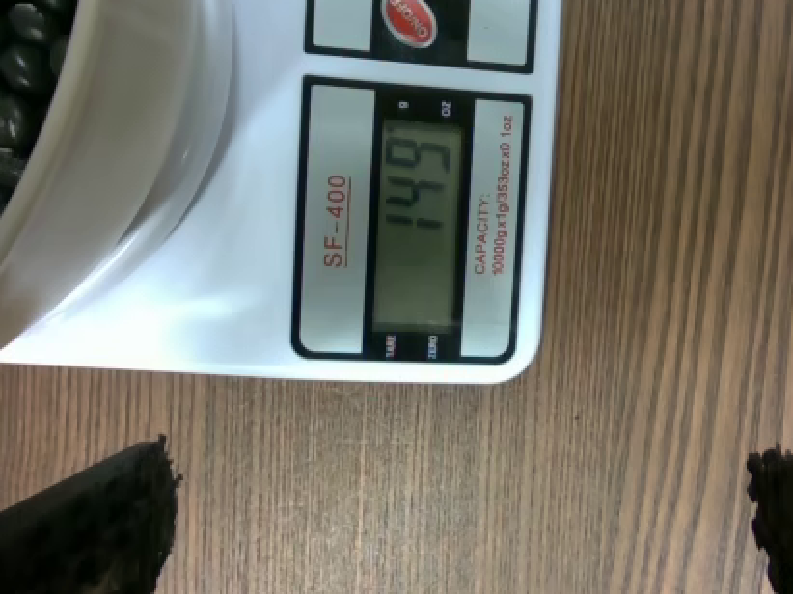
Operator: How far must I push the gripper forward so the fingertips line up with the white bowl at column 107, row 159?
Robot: The white bowl at column 107, row 159 is 0.01 metres ahead.
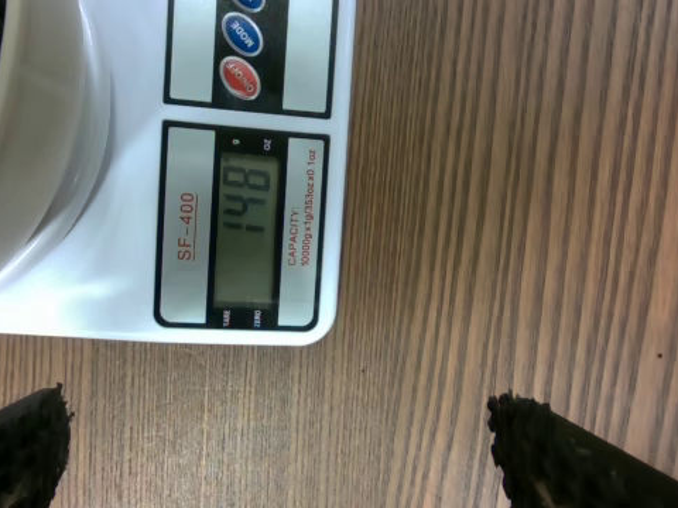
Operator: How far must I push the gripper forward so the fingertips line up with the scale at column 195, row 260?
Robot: The scale at column 195, row 260 is 0.07 metres ahead.
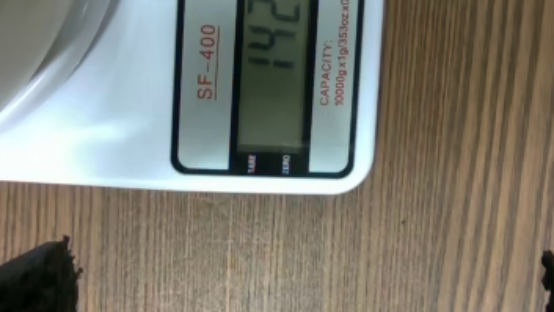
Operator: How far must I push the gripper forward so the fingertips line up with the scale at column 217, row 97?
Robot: The scale at column 217, row 97 is 0.07 metres ahead.
